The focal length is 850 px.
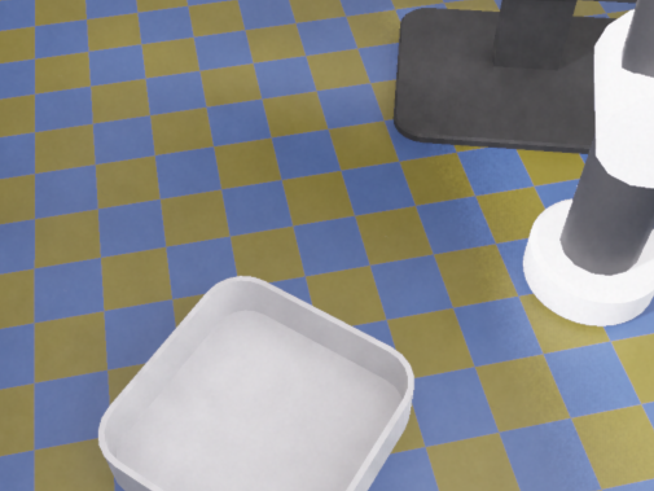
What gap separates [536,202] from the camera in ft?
2.142

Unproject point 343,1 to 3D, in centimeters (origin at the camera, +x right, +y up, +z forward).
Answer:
(1.6, 23.2, 80.8)

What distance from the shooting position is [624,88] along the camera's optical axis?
17.67 inches

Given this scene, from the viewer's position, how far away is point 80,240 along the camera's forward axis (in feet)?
2.067

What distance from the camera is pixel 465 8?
2.629 feet

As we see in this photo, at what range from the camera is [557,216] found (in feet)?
1.965

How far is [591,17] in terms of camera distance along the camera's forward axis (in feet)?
2.548

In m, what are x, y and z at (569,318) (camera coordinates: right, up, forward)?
(0.165, -0.049, 0.582)

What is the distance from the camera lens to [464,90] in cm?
71.7

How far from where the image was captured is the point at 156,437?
1.740ft

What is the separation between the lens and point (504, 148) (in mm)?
686

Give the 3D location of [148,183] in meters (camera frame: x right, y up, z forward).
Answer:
(-0.140, 0.049, 0.665)
